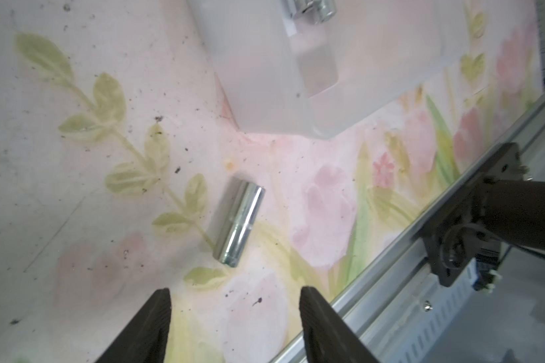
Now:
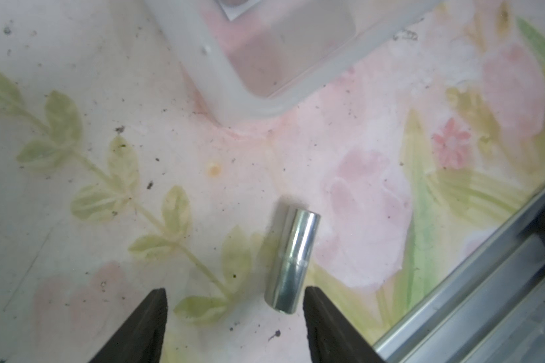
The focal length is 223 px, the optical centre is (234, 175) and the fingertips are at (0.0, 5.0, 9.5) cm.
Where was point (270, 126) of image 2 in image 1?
[274, 137]
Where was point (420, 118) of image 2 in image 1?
[368, 149]
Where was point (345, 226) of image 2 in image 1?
[314, 220]
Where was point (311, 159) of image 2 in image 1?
[298, 167]
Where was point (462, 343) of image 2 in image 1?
[374, 310]
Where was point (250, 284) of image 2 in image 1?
[245, 260]
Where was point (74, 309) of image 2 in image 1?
[95, 273]
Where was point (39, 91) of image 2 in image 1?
[90, 70]
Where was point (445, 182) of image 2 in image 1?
[377, 196]
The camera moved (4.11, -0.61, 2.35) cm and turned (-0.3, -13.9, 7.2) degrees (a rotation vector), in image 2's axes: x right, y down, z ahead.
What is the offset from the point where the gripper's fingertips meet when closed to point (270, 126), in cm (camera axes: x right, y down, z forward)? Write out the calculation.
In image 1: (274, 137)
Lens distortion: small
Without the rotation = (274, 137) rotated by (0.3, 13.9, -7.2) degrees = (328, 124)
Disparity in x = 328 - 270 = 58 px
Pixels from centre = 328 - 234 = 94 px
Depth = (focal length · move right - pixels from centre · move ahead) / disparity = (223 · 4.11 - 94 · 2.35) / 58 = (916.53 - 220.9) / 58 = 695.63 / 58 = 12.0 cm
Right of the camera = (x - centre x) · depth / focal length = (270 - 234) · 12.0 / 223 = 1.9 cm
Down from the camera = (y - centre y) · depth / focal length = (126 - 175) · 12.0 / 223 = -2.6 cm
Offset = (right, down, depth) - fingertips = (1.9, -2.6, 12.0) - (0.0, 5.0, 9.5) = (1.9, -7.6, 2.5) cm
Between the fingers? no
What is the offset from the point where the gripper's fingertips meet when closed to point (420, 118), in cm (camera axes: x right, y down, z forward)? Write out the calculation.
In image 1: (368, 149)
Lens distortion: small
Without the rotation = (368, 149) rotated by (0.3, 13.9, -7.2) degrees = (450, 118)
Disparity in x = 450 - 420 = 30 px
Pixels from centre = 450 - 234 = 216 px
Depth = (focal length · move right - pixels from centre · move ahead) / disparity = (223 · 4.11 - 216 · 2.35) / 30 = (916.53 - 507.6) / 30 = 408.93 / 30 = 13.6 cm
Right of the camera ≈ 11.4 cm
Down from the camera ≈ -3.3 cm
Offset = (right, down, depth) - fingertips = (11.4, -3.3, 13.6) - (0.0, 5.0, 9.5) = (11.4, -8.3, 4.1) cm
Between the fingers? no
